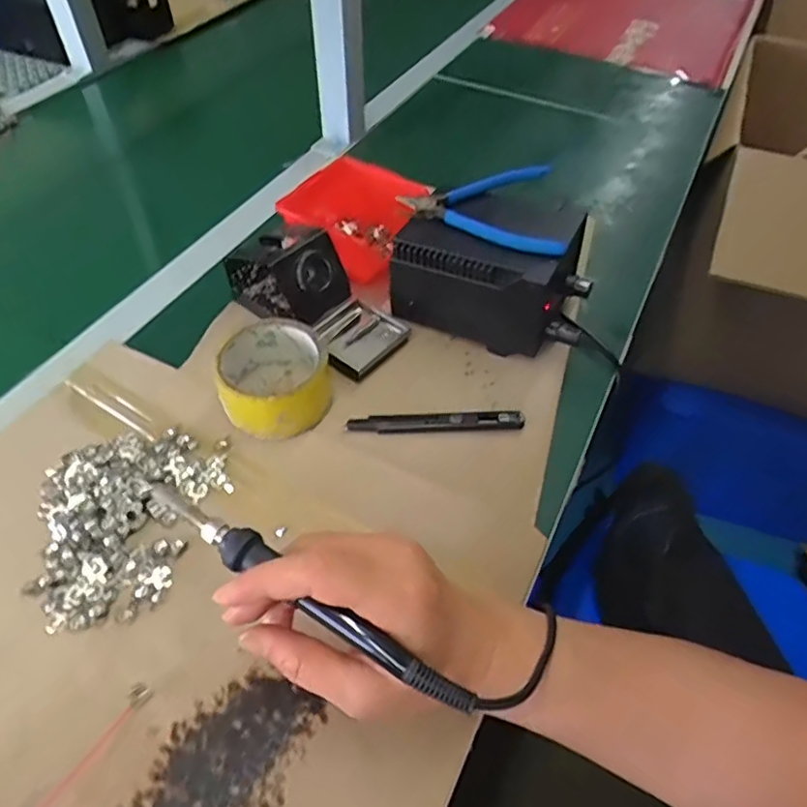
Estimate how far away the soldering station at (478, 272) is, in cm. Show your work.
Opposite edges: (389, 283), (591, 283)
Actual size ≈ 18.0 cm
Size in the image = 591 − 389 = 202 px
Focal length ≈ 600 px
Depth = focal length × actual size / size in the image = 600 × 18.0 / 202 = 53.5 cm
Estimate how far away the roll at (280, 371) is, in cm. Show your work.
Opposite edges: (275, 317), (275, 439)
Actual size ≈ 9.6 cm
Size in the image = 439 − 317 = 122 px
Depth = focal length × actual size / size in the image = 600 × 9.6 / 122 = 47.2 cm
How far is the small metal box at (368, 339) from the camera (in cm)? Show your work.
Opposite edges: (335, 369), (396, 318)
Actual size ≈ 7.0 cm
Size in the image = √((396 − 335)² + (369 − 318)²) = 80 px
Depth = focal length × actual size / size in the image = 600 × 7.0 / 80 = 52.5 cm
